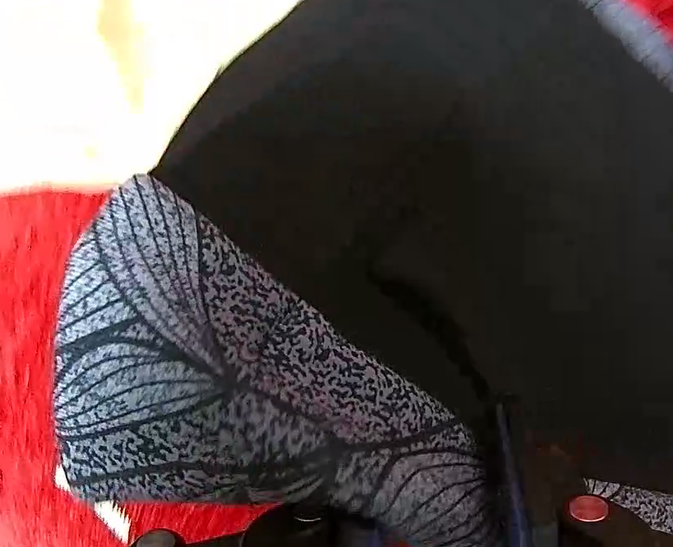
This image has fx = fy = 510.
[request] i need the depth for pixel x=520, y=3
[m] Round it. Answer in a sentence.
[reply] The z-distance from the camera to pixel x=520, y=3 is 0.21 m.
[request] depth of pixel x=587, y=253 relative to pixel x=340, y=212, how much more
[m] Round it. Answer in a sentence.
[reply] Along the optical axis, pixel x=587, y=253 is offset behind pixel x=340, y=212 by 0.04 m.
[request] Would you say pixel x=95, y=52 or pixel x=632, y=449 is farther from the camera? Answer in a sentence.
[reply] For pixel x=95, y=52 versus pixel x=632, y=449, the deeper object is pixel x=95, y=52.
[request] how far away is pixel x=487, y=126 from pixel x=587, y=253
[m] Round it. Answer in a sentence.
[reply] The direct distance between pixel x=587, y=253 and pixel x=487, y=126 works out to 0.06 m.
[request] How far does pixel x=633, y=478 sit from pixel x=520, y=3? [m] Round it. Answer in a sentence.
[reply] The 3D distance between pixel x=520, y=3 and pixel x=633, y=478 comes to 0.22 m.
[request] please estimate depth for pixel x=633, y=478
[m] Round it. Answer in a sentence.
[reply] In camera coordinates, pixel x=633, y=478 has a depth of 0.15 m.
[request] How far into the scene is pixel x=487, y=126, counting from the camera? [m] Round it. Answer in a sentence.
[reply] Seen from the camera, pixel x=487, y=126 lies at a depth of 0.18 m.
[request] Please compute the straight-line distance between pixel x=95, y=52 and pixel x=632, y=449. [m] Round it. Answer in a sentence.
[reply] Measured in 3D, the distance from pixel x=95, y=52 to pixel x=632, y=449 is 0.27 m.
